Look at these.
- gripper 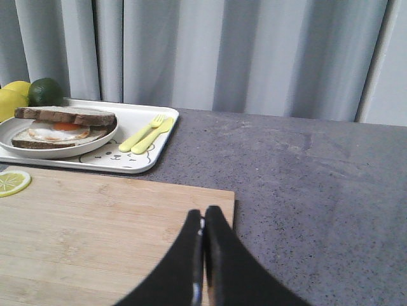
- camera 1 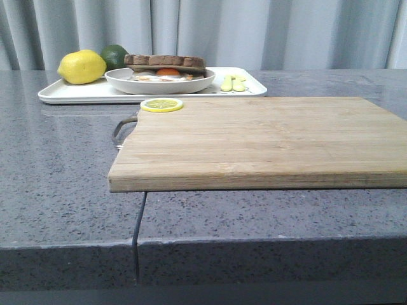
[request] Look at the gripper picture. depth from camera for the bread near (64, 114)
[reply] about 20.1 in
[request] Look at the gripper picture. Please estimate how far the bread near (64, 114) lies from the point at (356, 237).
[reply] about 18.0 in
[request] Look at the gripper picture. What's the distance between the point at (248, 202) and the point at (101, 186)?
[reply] about 7.8 in
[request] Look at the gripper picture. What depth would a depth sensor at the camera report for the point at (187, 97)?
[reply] about 30.5 in
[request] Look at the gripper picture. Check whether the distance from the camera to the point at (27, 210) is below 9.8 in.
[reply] no
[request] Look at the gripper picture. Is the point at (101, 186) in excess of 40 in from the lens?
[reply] no
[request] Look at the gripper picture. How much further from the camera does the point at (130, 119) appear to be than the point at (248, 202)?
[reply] about 9.0 in
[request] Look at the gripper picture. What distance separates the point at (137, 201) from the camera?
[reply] about 15.4 in
